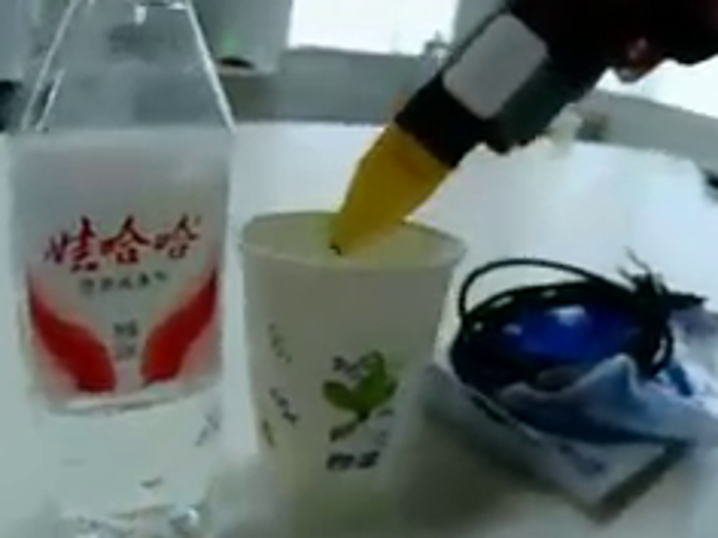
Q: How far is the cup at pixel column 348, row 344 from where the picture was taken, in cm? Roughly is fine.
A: 18 cm
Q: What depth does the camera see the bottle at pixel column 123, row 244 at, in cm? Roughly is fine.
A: 12 cm
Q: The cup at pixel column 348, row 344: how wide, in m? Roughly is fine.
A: 0.05 m
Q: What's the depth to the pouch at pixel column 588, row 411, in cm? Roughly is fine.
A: 25 cm
